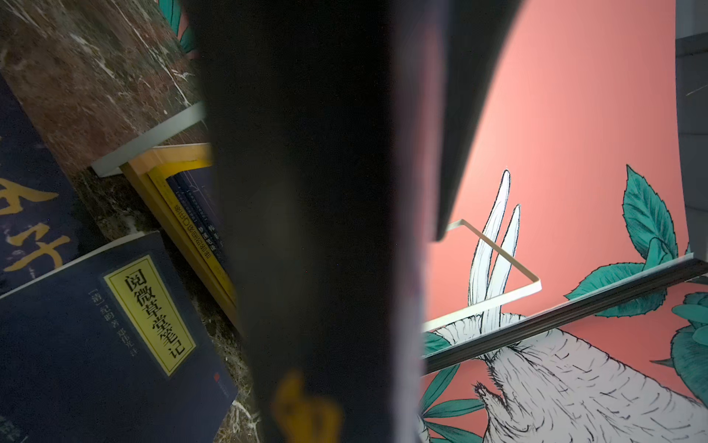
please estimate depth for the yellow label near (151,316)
Approx. 0.200 m
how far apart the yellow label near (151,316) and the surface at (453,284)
Approx. 0.673 m
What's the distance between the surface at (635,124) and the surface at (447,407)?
Approx. 0.780 m
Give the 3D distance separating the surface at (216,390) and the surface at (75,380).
Approx. 0.147 m
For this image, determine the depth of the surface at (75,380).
Approx. 0.148 m
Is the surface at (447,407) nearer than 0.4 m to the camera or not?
No
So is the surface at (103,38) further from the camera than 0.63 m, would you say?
No
